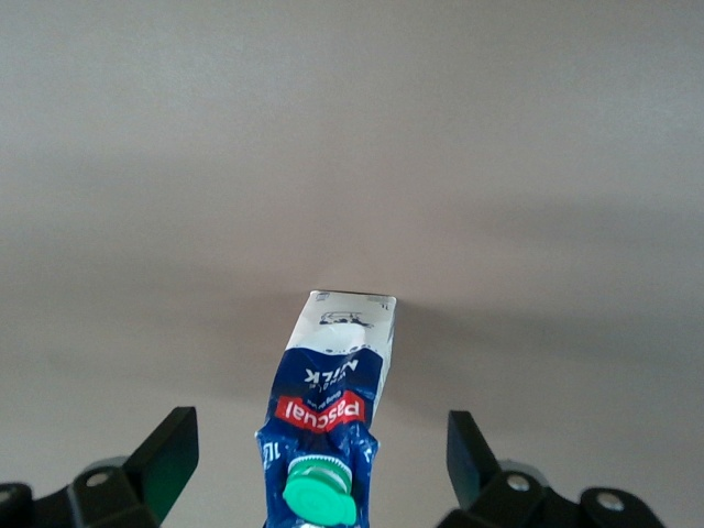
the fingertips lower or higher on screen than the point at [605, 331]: Lower
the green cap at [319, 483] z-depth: 19.0 centimeters
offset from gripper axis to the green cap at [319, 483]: Left by 0.5 centimeters; down by 4.1 centimeters
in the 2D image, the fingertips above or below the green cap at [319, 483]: Above
